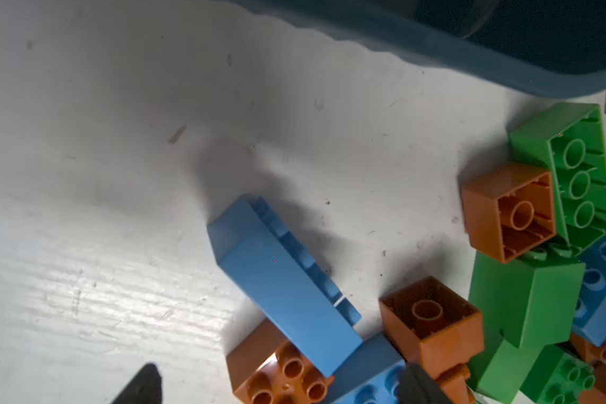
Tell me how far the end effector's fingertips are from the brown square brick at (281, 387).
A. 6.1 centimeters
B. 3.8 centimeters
A
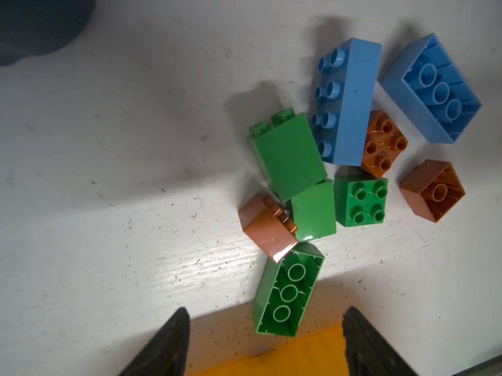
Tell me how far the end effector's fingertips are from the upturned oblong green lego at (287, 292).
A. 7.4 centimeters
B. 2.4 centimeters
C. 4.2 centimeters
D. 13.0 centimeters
A
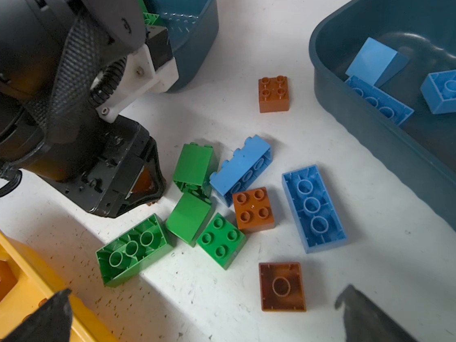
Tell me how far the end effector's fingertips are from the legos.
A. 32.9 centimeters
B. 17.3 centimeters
B
